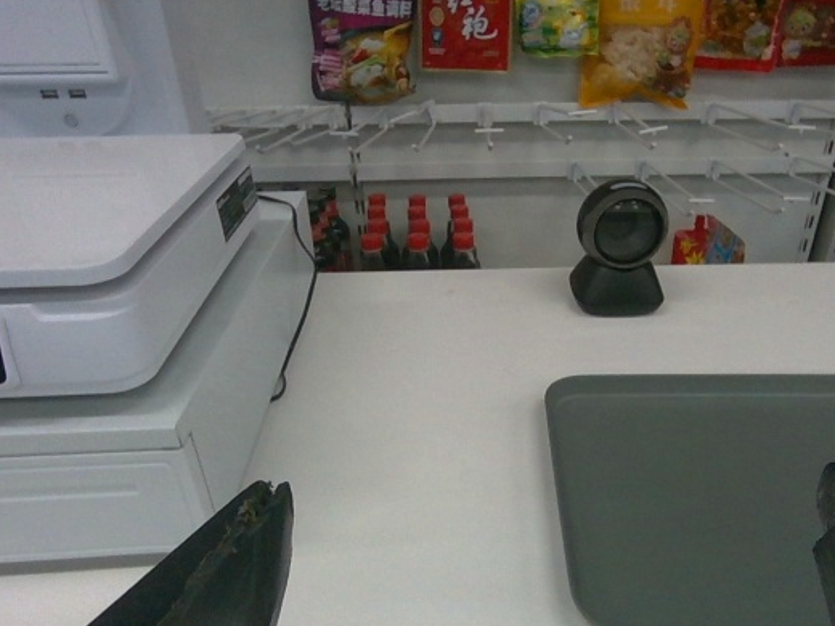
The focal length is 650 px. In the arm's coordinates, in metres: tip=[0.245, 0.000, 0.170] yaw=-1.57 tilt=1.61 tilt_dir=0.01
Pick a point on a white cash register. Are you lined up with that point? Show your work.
White cash register: pixel (90, 273)
Going straight down, the gripper lands: below the picture
Offset right in the picture: about -0.199 m
Offset up in the picture: about 0.209 m
Picture right, in the arm's axes = (cos(yaw), sin(yaw)) = (cos(-1.57), sin(-1.57)) = (0.001, -1.000)
Picture up, in the arm's axes = (-sin(yaw), cos(yaw)) = (1.000, 0.001)
Move = offset right * picture right + offset up * picture up = -0.199 * (0.001, -1.000) + 0.209 * (1.000, 0.001) = (0.209, 0.199) m
Goal = tip + move = (0.245, 0.000) + (0.209, 0.199) = (0.454, 0.199) m
Distance to move = sqrt(0.209^2 + 0.199^2) = 0.289 m
Lined up (within 0.02 m)? 0.289 >= 0.02, so no
